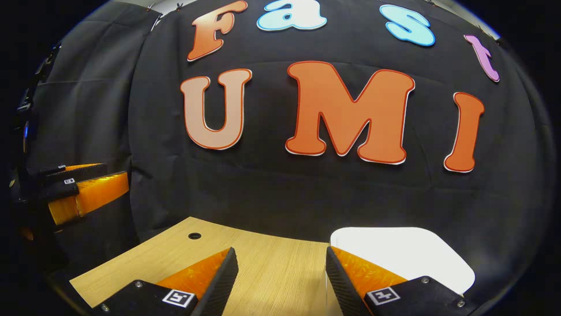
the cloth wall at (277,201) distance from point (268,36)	612 mm.
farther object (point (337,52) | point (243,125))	Point (243,125).
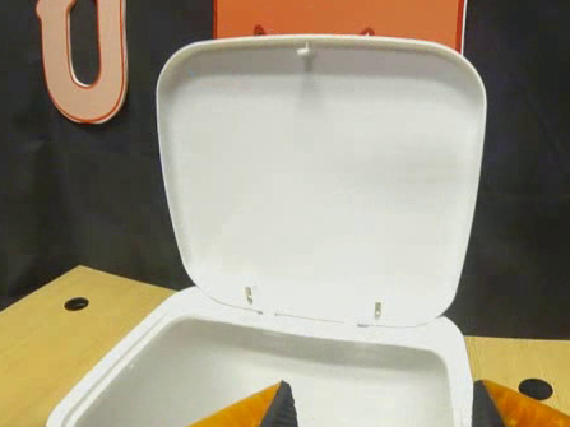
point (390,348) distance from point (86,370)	541 mm.
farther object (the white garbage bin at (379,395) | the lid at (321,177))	The white garbage bin.
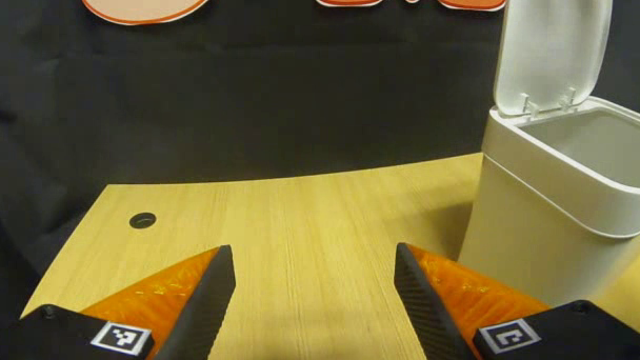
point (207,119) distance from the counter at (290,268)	317 mm.
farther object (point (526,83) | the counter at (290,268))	The counter at (290,268).
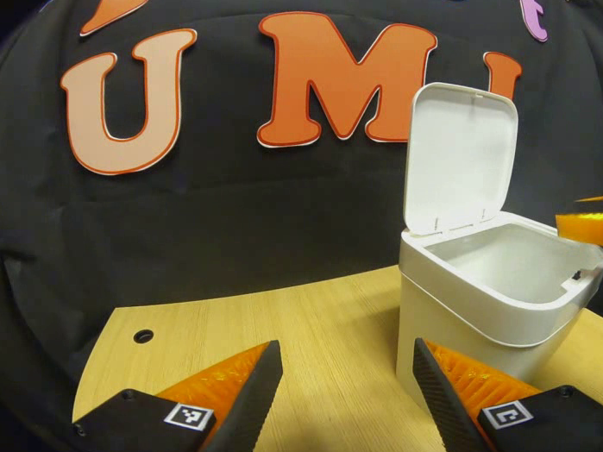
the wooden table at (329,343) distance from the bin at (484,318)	384 mm.
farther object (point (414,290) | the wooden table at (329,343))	The wooden table at (329,343).
